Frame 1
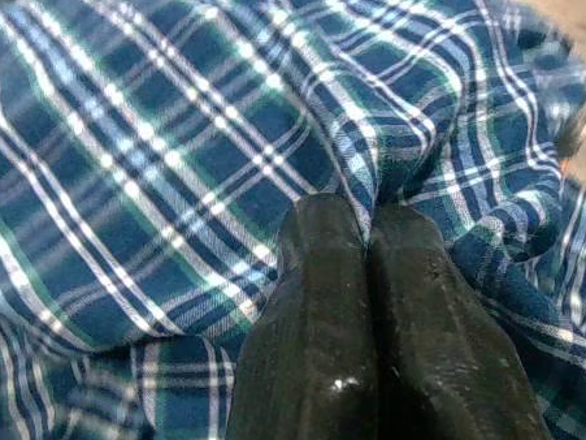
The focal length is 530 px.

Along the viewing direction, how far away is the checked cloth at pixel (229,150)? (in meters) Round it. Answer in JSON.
{"answer_m": 0.13}
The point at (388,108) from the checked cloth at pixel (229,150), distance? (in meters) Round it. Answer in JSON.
{"answer_m": 0.04}
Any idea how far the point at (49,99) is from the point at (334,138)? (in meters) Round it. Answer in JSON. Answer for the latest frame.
{"answer_m": 0.09}
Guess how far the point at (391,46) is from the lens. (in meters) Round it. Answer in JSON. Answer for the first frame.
{"answer_m": 0.13}
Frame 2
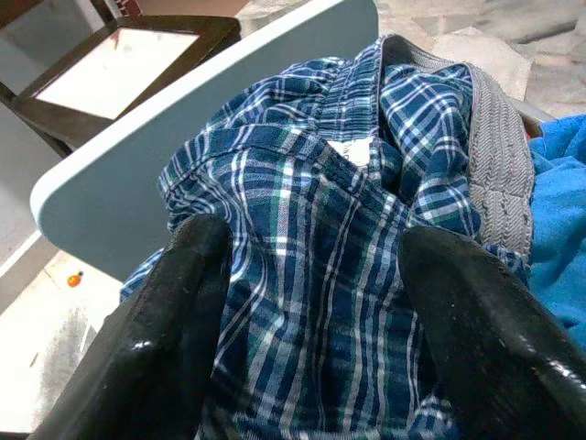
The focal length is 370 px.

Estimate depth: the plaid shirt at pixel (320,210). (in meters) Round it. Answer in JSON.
{"answer_m": 0.12}
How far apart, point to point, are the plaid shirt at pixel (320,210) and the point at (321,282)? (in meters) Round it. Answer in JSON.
{"answer_m": 0.02}
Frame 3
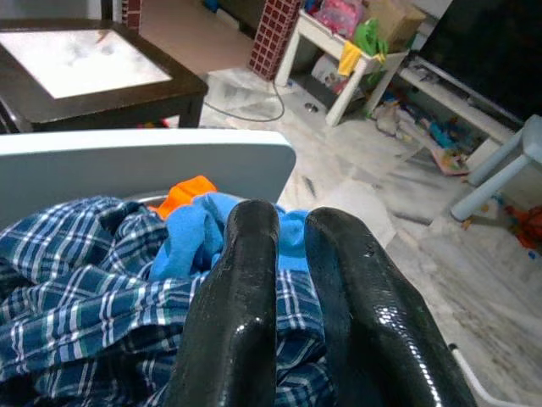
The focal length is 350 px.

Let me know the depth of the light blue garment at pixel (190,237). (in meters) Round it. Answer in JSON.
{"answer_m": 0.21}
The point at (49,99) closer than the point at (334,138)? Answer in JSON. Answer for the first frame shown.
{"answer": false}
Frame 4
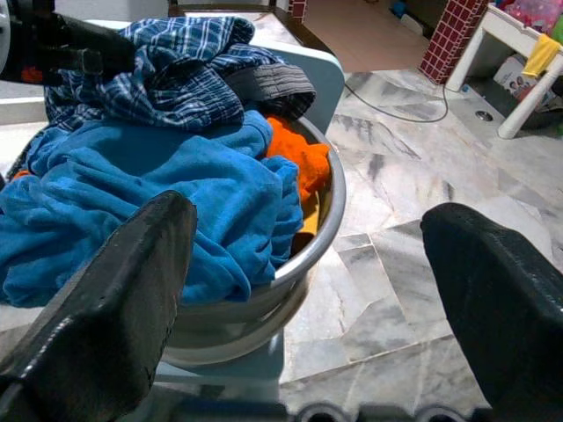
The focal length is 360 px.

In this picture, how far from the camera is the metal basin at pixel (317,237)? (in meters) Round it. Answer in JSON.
{"answer_m": 0.34}
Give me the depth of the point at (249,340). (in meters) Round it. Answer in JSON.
{"answer_m": 0.40}
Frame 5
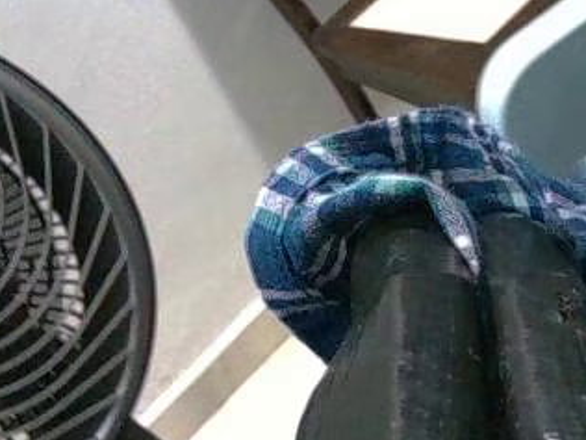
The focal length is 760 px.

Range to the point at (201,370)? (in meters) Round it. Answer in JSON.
{"answer_m": 1.21}
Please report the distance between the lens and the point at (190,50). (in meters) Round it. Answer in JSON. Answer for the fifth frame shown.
{"answer_m": 1.07}
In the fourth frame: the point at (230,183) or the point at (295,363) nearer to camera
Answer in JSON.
{"answer": "point at (230,183)"}
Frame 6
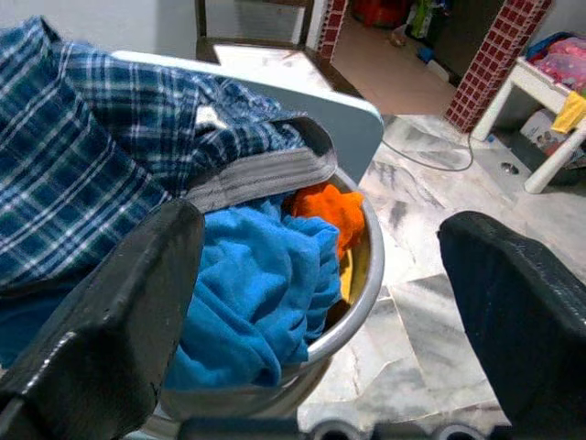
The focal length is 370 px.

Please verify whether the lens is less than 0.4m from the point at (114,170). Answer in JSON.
{"answer": true}
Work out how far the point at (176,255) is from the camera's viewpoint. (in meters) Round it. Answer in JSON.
{"answer_m": 0.08}
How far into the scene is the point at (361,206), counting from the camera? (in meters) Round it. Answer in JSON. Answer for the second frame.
{"answer_m": 0.13}
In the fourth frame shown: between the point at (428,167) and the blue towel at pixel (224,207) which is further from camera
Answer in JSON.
{"answer": "point at (428,167)"}
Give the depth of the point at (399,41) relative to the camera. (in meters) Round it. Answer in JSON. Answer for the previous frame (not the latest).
{"answer_m": 0.89}
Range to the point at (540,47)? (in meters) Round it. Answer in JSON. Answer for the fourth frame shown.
{"answer_m": 1.38}
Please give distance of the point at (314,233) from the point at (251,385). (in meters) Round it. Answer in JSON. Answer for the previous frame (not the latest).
{"answer_m": 1.19}
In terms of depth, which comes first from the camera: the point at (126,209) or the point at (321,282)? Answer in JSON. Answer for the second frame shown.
{"answer": "point at (321,282)"}
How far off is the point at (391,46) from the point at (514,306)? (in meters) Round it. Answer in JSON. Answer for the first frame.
{"answer_m": 0.07}
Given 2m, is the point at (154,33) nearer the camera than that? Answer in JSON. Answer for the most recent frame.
{"answer": true}
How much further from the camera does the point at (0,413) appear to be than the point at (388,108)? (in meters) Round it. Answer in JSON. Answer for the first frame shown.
{"answer_m": 0.03}
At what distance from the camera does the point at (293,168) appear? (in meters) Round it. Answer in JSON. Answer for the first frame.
{"answer_m": 0.12}
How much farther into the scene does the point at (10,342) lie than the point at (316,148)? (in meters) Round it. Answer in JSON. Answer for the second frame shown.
{"answer_m": 0.83}
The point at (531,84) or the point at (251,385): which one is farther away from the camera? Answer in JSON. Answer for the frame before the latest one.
{"answer": "point at (251,385)"}
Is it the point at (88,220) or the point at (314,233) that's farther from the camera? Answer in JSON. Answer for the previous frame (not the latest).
{"answer": "point at (88,220)"}
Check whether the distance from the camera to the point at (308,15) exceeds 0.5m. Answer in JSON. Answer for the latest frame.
{"answer": true}
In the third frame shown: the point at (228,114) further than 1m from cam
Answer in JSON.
{"answer": true}
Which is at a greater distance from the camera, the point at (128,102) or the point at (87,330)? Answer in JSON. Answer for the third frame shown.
{"answer": "point at (128,102)"}
